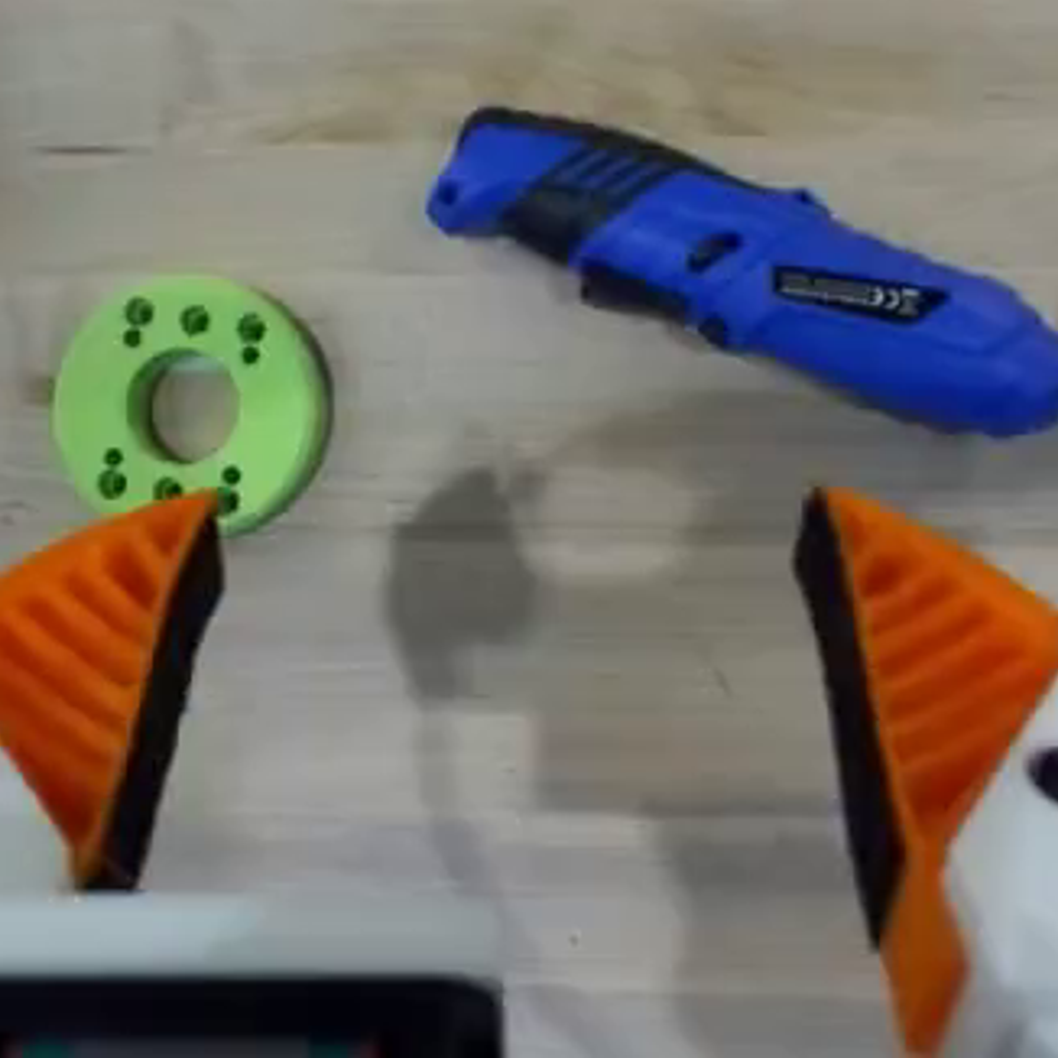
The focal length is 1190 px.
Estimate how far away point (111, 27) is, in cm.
41.9
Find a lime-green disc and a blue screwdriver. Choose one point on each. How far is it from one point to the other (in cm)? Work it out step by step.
Lime-green disc: at (180, 316), depth: about 39.0 cm
Blue screwdriver: at (699, 248), depth: about 35.6 cm
Difference across the image: about 16.5 cm
Depth difference = 39.0 - 35.6 = 3.4 cm
Distance = sqrt(difference across the image^2 + depth difference^2) = sqrt(16.5^2 + 3.4^2) = 16.8 cm
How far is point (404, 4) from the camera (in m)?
0.410
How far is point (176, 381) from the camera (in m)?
0.409
